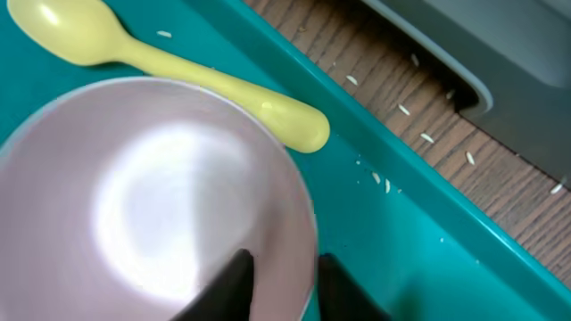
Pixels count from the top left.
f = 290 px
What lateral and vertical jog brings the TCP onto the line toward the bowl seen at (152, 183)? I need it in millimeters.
left by 59, up by 6

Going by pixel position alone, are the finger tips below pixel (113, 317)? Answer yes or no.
No

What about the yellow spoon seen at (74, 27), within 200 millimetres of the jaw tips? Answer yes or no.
Yes

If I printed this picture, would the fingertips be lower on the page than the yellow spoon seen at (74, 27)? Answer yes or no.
Yes

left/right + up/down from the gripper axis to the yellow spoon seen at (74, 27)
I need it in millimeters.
left by 97, up by 70

